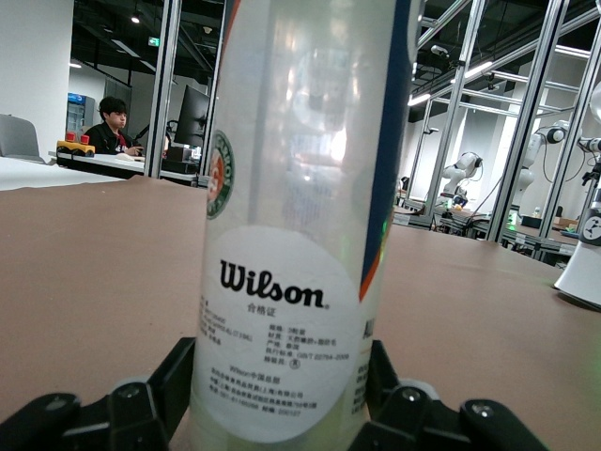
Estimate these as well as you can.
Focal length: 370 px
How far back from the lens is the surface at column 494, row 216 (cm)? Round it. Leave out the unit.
130
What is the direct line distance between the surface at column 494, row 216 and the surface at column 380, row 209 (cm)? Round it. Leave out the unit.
135
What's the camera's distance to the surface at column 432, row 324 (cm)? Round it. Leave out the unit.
37
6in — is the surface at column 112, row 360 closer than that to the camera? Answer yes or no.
No
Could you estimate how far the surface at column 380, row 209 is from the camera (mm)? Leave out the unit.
117
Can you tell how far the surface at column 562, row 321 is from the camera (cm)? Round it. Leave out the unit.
46
